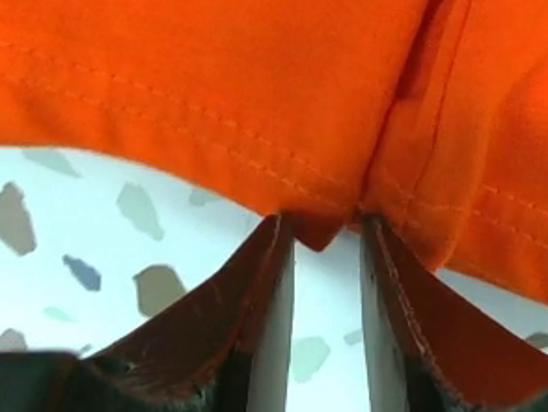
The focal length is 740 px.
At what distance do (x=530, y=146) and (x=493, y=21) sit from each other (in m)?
0.03

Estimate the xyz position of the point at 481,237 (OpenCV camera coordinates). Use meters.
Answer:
(0.042, 0.006, 0.146)

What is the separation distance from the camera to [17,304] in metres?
0.20

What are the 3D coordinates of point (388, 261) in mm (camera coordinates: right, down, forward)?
(18, 8, 114)

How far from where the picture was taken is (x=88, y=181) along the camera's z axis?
0.17 meters

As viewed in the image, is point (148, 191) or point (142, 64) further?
point (148, 191)

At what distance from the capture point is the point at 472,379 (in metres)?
0.07

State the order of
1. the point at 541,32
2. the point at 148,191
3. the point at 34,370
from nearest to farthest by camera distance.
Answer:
the point at 34,370 < the point at 541,32 < the point at 148,191

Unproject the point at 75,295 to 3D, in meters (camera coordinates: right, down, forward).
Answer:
(-0.051, 0.022, 0.195)

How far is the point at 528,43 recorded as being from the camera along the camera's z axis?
4.71 inches

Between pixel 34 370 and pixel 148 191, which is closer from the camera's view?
pixel 34 370

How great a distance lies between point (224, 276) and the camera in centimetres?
10.9

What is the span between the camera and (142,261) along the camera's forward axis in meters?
0.18

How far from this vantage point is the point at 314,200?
14.3 centimetres

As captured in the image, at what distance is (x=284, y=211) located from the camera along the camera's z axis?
146 millimetres

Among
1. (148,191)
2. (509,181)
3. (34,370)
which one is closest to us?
(34,370)

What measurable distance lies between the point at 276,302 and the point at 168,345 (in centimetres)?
2.7

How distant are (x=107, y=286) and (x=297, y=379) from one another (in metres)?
0.05

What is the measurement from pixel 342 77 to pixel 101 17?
0.05 metres

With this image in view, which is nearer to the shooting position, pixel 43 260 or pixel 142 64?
pixel 142 64

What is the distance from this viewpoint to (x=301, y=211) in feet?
0.48

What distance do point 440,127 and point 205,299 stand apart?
0.178ft
